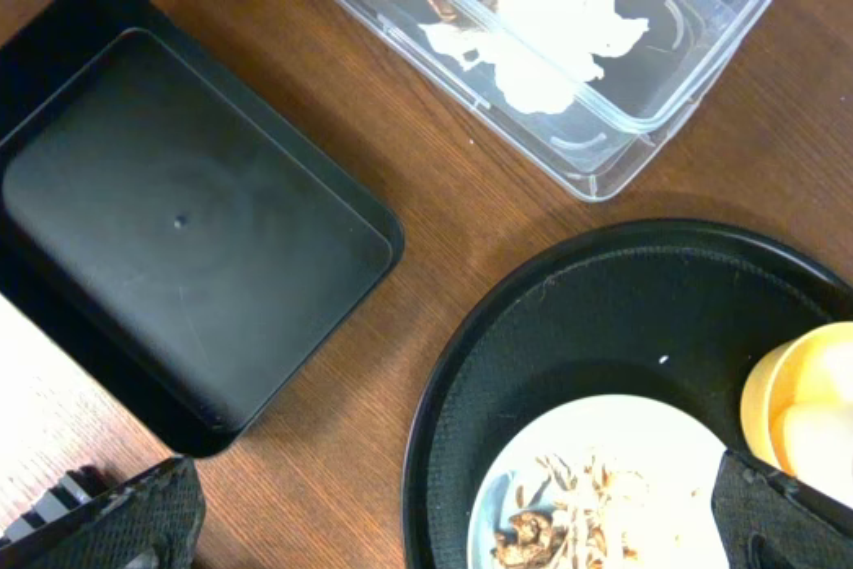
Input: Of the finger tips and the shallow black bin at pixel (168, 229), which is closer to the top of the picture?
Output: The shallow black bin at pixel (168, 229).
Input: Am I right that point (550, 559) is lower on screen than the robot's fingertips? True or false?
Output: True.
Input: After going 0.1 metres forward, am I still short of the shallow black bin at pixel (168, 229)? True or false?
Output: True.
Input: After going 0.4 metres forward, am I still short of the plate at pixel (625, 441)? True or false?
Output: False.
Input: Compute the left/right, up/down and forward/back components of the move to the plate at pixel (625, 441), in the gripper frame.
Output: 10.6 centimetres right, 16.6 centimetres down, 19.8 centimetres forward.
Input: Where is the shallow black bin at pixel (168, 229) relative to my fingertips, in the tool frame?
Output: 19.5 centimetres left, 4.2 centimetres down, 26.2 centimetres forward.
